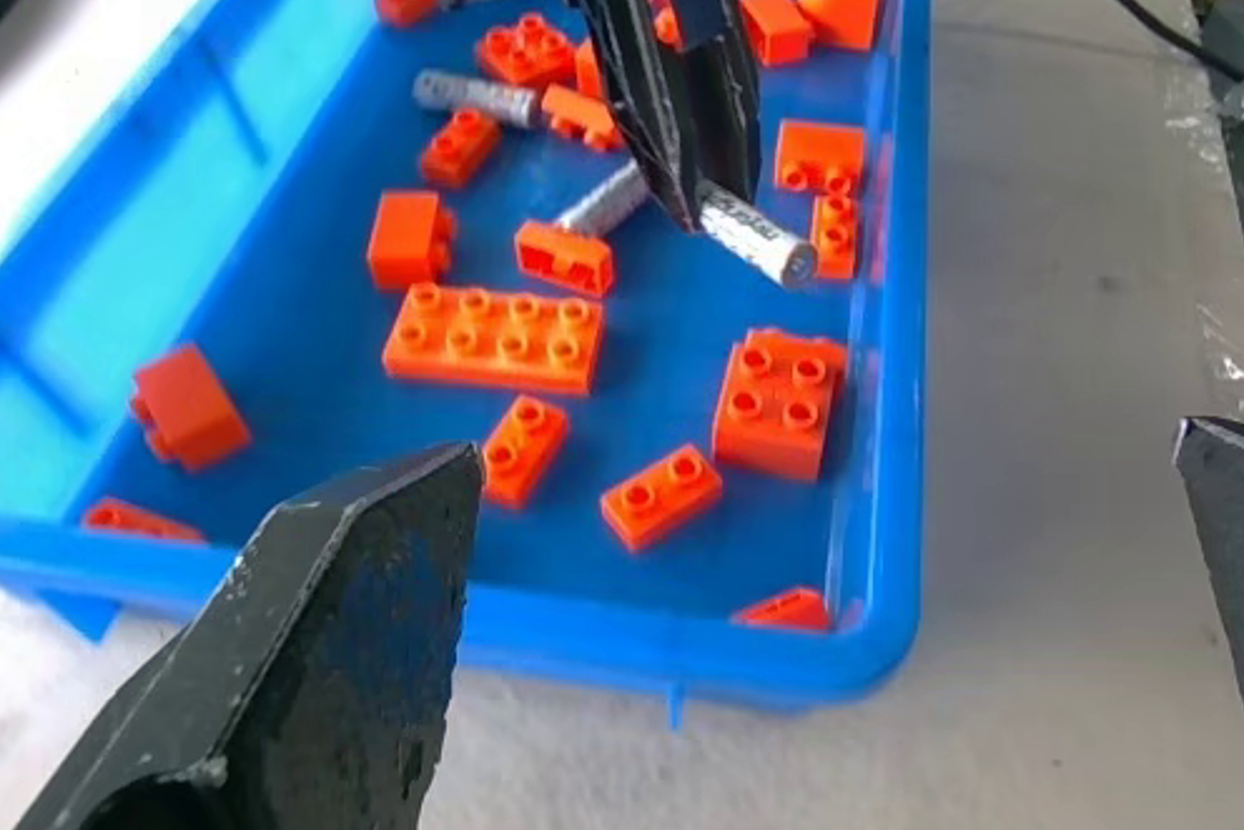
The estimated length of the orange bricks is 0.059 meters.
